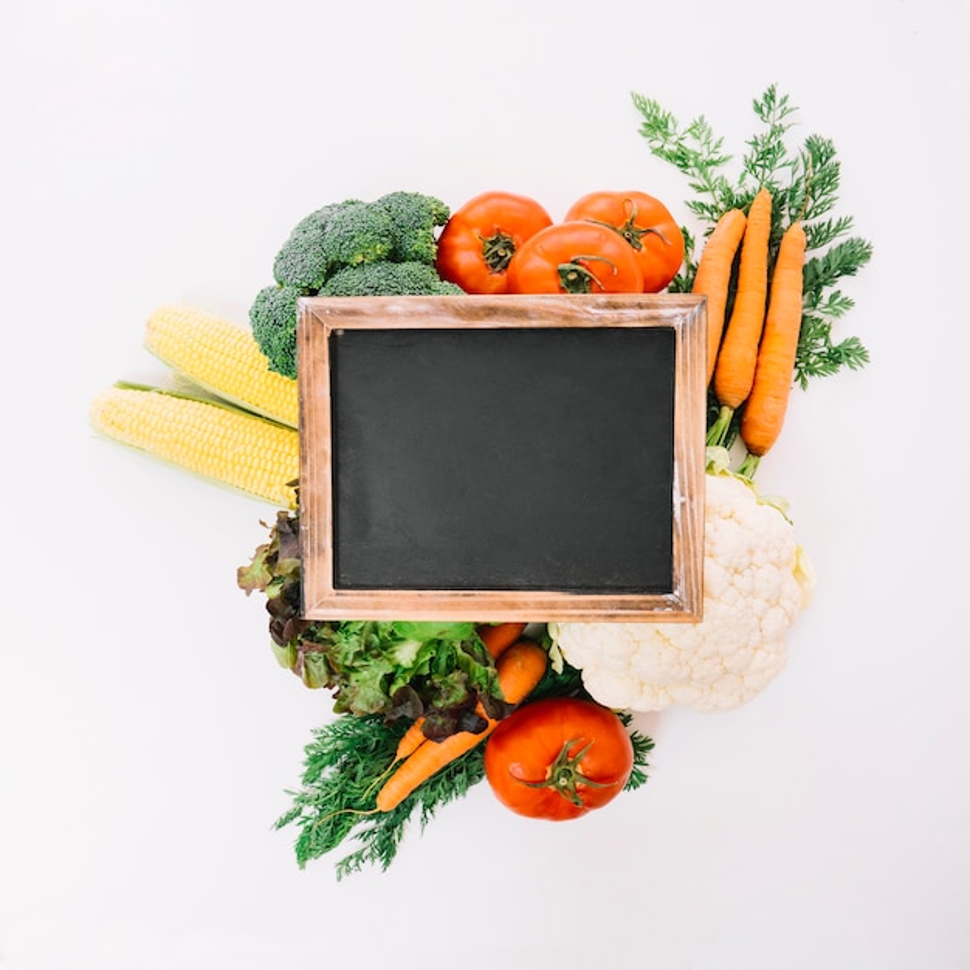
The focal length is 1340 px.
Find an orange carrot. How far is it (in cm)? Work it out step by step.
Position in the image: (775, 349)
Edge pixels: (753, 473), (797, 222)
Size in the image = √((797 − 753)² + (473 − 222)²) = 255 px
Actual size ≈ 15.1 cm
Depth = focal length × actual size ÷ size in the image = 1340 × 15.1 ÷ 255 = 79.3 cm
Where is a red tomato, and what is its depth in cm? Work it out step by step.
Position in the image: (558, 758)
Edge pixels: (485, 770), (632, 746)
Size in the image = √((632 − 485)² + (770 − 746)²) = 149 px
Actual size ≈ 8.6 cm
Depth = focal length × actual size ÷ size in the image = 1340 × 8.6 ÷ 149 = 77.3 cm
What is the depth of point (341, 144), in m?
0.834
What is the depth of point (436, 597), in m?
0.672
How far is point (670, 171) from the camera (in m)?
0.826
